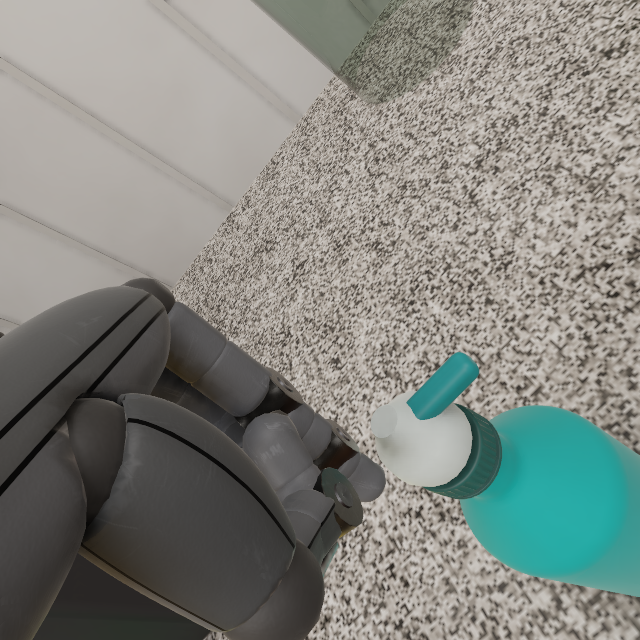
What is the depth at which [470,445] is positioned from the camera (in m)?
0.167

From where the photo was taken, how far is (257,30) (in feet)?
3.405

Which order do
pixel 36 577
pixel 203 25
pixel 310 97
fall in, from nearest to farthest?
1. pixel 36 577
2. pixel 203 25
3. pixel 310 97

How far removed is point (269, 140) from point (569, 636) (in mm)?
1053

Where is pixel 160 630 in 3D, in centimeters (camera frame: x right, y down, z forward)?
(-14.4, 28.0, 49.2)

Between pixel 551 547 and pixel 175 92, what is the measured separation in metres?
1.062

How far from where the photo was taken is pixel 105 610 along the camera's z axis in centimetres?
45.1

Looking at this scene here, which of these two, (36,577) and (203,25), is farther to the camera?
(203,25)

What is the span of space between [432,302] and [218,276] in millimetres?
407

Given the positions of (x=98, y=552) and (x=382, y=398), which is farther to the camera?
(x=382, y=398)

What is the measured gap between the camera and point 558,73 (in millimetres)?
499

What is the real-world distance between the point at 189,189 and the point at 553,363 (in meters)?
0.947

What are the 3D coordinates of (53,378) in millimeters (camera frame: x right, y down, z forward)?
(-37, 8, 77)

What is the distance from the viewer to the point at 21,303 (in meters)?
1.184

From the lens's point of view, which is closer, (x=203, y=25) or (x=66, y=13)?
(x=66, y=13)

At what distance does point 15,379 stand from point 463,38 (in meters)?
0.667

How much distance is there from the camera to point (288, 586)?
0.086m

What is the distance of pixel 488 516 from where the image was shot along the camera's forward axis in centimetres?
20.1

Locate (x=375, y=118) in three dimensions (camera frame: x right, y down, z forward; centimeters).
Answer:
(6.9, -25.1, 68.1)

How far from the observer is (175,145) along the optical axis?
1107 millimetres

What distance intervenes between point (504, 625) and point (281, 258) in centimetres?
48.3

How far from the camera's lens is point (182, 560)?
0.076 meters

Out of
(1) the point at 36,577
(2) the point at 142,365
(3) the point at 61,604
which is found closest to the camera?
(1) the point at 36,577
